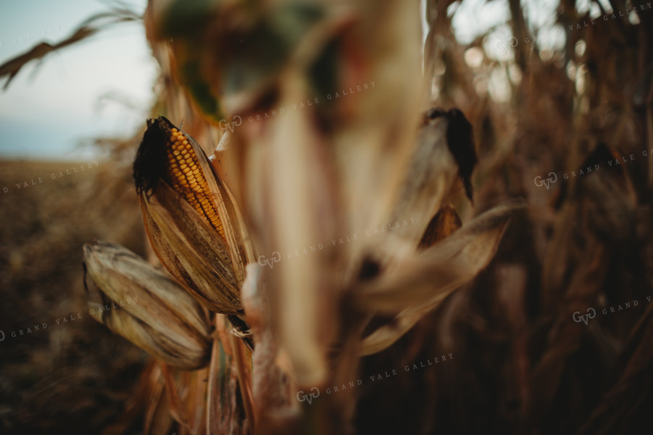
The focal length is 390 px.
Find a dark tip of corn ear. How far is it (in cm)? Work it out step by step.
Position in the image: (458, 143)
Endpoints: (443, 109), (472, 201)
Span in the image = √((472 - 443)² + (201 - 109)²) = 96 px
True span ≈ 11.0 cm
Distance from the camera = focal length · true span / span in the image = 390 · 11.0 / 96 = 44.7 cm
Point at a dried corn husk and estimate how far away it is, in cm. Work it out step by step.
Position in the image: (188, 222)
Endpoints: (150, 120), (231, 313)
Span in the image = √((231 - 150)² + (313 - 120)²) = 209 px
True span ≈ 20.2 cm
Distance from the camera = focal length · true span / span in the image = 390 · 20.2 / 209 = 37.7 cm
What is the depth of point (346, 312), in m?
0.235
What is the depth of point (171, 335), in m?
0.473
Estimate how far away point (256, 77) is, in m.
0.227
